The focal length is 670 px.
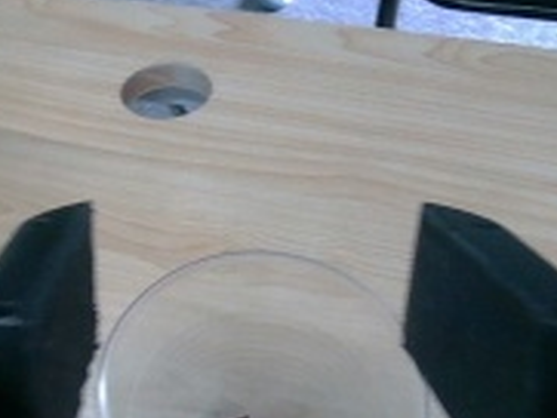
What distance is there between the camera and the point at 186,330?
0.547 feet

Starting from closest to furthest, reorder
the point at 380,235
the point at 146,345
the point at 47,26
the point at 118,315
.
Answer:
the point at 146,345 → the point at 118,315 → the point at 380,235 → the point at 47,26

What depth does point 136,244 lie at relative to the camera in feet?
0.940

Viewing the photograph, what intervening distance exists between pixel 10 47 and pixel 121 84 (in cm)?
8.3

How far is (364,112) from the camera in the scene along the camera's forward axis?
0.352 metres

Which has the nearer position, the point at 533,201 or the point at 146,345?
the point at 146,345

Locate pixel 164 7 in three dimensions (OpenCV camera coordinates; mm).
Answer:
(-73, -127, 418)

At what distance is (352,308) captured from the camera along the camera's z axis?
16.2 centimetres

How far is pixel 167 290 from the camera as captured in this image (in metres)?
0.158

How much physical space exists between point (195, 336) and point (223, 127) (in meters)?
0.187

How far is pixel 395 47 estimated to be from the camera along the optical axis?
390mm

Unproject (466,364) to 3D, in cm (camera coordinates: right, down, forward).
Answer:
(2.4, 2.0, 9.0)

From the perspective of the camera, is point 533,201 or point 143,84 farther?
point 143,84

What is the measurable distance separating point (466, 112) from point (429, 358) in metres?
0.273

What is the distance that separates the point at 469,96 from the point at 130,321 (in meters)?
0.260

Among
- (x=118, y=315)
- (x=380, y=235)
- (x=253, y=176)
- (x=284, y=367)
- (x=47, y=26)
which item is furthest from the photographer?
(x=47, y=26)

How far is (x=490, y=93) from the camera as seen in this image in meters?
0.364

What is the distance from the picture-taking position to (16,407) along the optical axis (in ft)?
0.226

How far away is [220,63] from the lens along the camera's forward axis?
37.8cm

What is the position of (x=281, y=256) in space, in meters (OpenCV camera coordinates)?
(0.000, 0.012, 0.163)

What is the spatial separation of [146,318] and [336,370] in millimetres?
52

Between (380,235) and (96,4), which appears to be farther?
(96,4)
